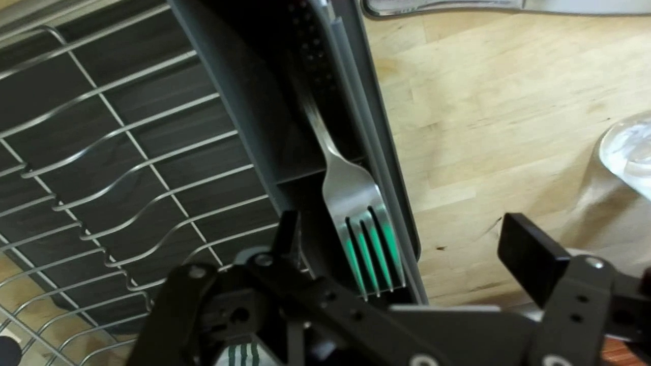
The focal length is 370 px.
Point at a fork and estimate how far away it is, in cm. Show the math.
Pixel: (353, 199)
Edge pixels: (322, 191), (368, 173)
Span in pixels = √((368 − 322)² + (191 − 173)²) = 49 px
True span ≈ 2.4 cm
Distance = focal length × true span ÷ span in pixels = 370 × 2.4 ÷ 49 = 18.1 cm
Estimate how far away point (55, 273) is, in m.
0.356
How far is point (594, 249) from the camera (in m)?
0.427
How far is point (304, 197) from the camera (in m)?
0.207
